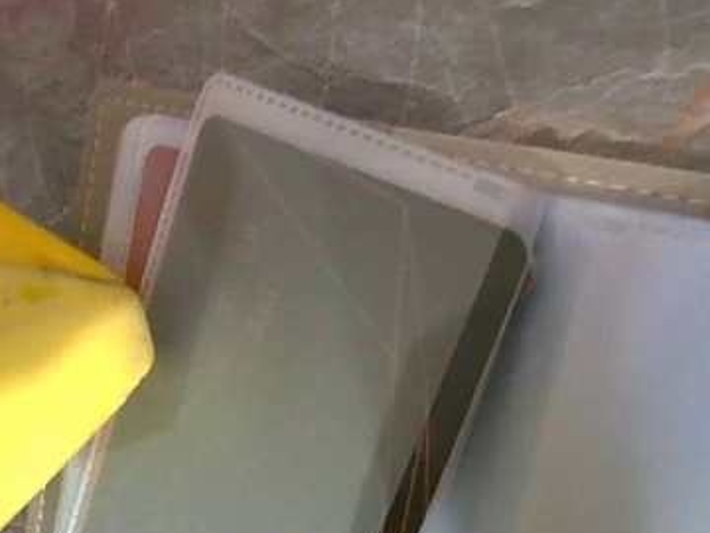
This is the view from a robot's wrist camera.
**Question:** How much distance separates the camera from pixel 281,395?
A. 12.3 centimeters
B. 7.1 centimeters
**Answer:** A. 12.3 centimeters

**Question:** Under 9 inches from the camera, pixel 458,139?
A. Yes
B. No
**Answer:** A. Yes

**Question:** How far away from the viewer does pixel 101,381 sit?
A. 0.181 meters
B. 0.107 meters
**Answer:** B. 0.107 meters

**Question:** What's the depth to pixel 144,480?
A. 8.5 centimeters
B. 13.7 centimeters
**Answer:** B. 13.7 centimeters

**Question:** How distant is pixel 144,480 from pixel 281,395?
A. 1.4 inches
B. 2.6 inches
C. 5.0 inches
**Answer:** A. 1.4 inches

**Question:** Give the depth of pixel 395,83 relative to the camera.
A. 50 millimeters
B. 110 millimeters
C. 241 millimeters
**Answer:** B. 110 millimeters

